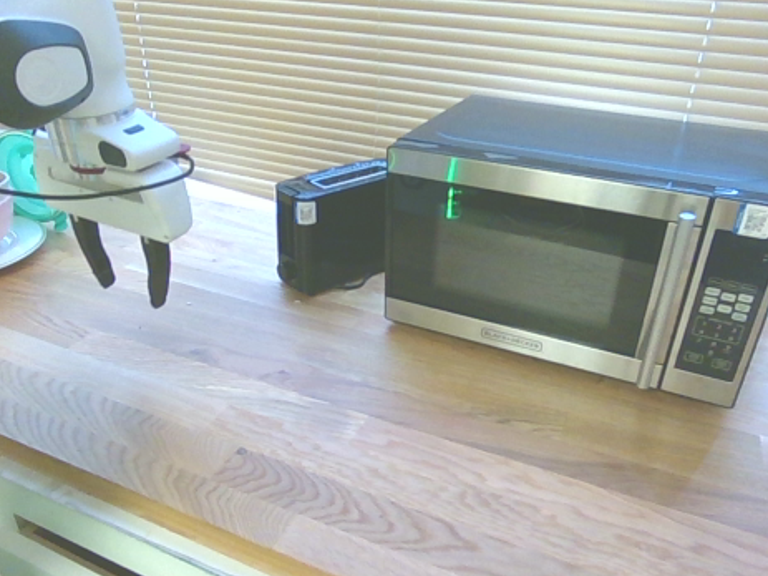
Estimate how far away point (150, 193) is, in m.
0.63
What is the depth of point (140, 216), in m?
0.66
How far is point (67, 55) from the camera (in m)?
0.55
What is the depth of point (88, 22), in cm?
57.9
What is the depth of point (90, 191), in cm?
68.5
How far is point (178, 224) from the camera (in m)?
0.66
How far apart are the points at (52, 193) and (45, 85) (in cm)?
20.8
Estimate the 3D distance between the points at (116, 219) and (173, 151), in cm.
10.2
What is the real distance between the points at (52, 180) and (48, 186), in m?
0.01
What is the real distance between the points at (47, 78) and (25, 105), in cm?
2.9
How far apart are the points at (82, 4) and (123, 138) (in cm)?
11.8
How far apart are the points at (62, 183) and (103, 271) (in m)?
0.12
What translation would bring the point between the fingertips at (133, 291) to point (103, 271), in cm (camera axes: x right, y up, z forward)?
-3.7, 2.4, 0.5
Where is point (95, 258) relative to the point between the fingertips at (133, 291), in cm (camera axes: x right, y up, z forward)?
-4.0, 3.8, -1.1
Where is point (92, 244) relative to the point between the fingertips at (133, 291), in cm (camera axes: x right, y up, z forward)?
-4.0, 5.3, -2.0
